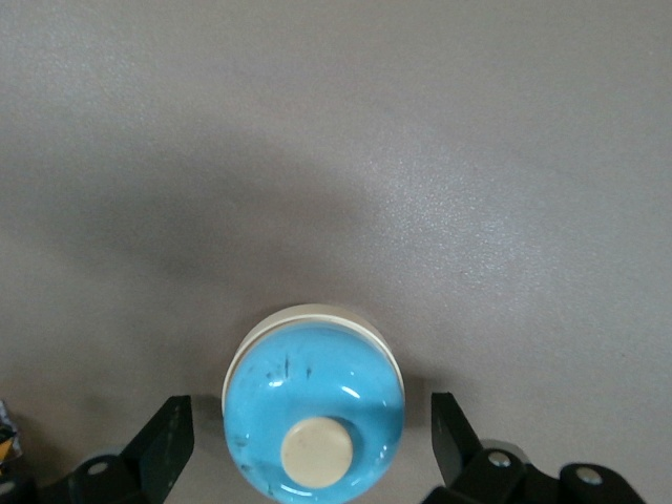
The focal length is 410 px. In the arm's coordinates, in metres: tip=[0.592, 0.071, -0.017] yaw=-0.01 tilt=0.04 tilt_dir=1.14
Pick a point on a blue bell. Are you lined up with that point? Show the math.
Blue bell: pixel (313, 395)
Going straight down, the gripper lands at: (311, 401)
Offset right in the picture ≈ 0.003 m
Offset up in the picture ≈ 0.022 m
Picture right, in the arm's axes = (cos(yaw), sin(yaw)) = (cos(-0.01), sin(-0.01)) = (1.000, -0.010)
Picture up, in the arm's axes = (-sin(yaw), cos(yaw)) = (0.010, 1.000)
Move = offset right × picture right + offset up × picture up = 0.003 × (1.000, -0.010) + 0.022 × (0.010, 1.000) = (0.003, 0.022) m
Goal = tip + move = (0.592, 0.071) + (0.003, 0.022) = (0.595, 0.093) m
Distance to move = √(0.003² + 0.022²) = 0.022 m
Lined up (within 0.02 m)? 0.022 ≥ 0.02, so no
